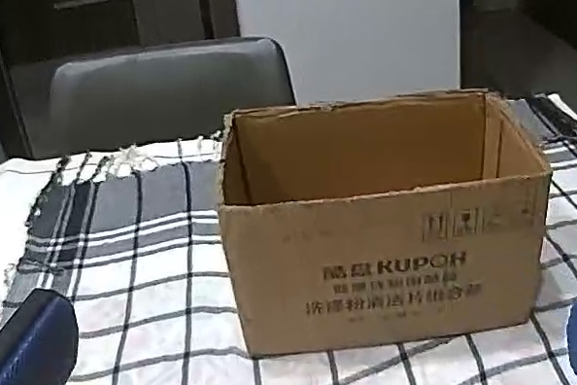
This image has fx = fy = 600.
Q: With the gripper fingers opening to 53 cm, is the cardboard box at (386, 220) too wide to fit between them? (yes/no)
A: No
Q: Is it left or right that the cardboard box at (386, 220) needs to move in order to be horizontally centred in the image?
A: left
